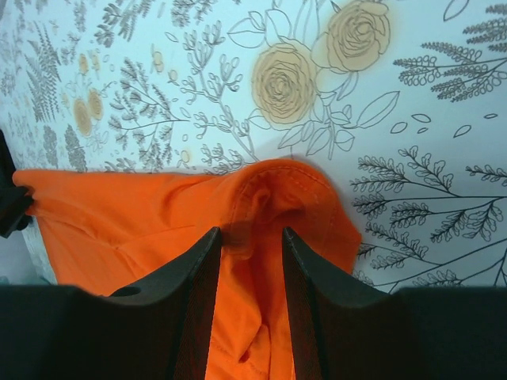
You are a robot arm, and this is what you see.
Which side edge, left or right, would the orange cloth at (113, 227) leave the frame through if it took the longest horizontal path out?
right
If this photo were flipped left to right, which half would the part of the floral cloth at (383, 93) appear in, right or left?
left
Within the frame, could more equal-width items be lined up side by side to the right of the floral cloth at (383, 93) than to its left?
no
